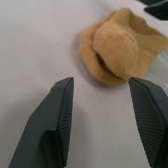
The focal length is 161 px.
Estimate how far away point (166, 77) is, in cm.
23.2
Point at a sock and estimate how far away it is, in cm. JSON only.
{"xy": [119, 48], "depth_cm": 14.3}
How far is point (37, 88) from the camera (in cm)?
11.4
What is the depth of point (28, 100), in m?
0.10
